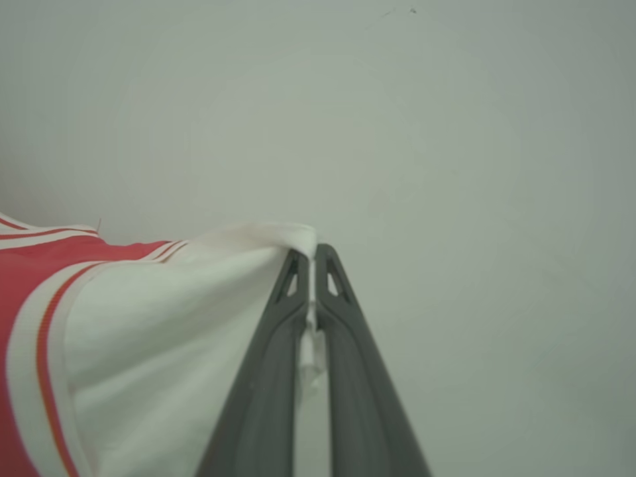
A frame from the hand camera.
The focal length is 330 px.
From the viewpoint of this photo, point (411, 156) is 325 mm away.
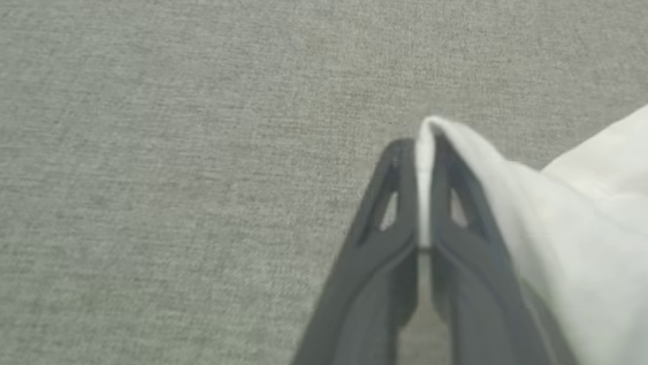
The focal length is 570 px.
From the viewpoint of this photo, point (89, 198) is 180 mm away.
